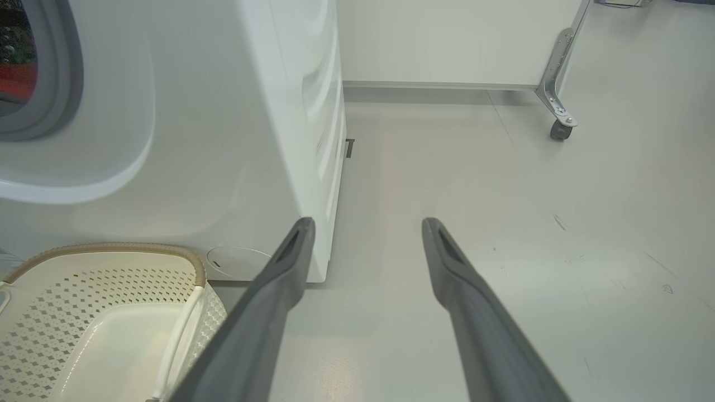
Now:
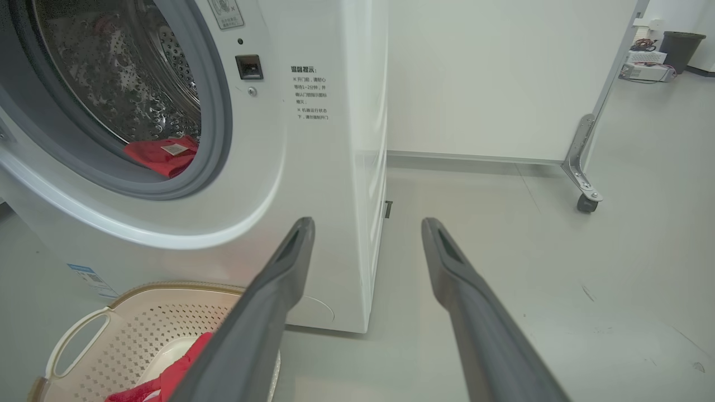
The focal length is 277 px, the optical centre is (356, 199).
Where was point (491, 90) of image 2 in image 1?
[461, 0]
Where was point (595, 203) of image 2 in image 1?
[569, 129]
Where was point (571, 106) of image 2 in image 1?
[549, 19]
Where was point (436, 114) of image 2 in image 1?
[399, 33]
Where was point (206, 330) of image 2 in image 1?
[141, 296]
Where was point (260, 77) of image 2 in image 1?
out of view
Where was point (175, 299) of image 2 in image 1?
[90, 265]
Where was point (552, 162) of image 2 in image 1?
[525, 87]
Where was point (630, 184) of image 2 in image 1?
[604, 109]
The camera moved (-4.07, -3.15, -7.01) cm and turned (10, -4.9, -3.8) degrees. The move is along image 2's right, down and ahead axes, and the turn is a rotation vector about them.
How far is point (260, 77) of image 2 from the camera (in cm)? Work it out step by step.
Same point in image 1: out of view, so can't triangulate
Estimated depth ≈ 23.5 cm
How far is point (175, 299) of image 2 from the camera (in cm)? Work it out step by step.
Same point in image 1: (90, 265)
Lens distortion: too large to triangulate
Estimated depth ≈ 43.1 cm
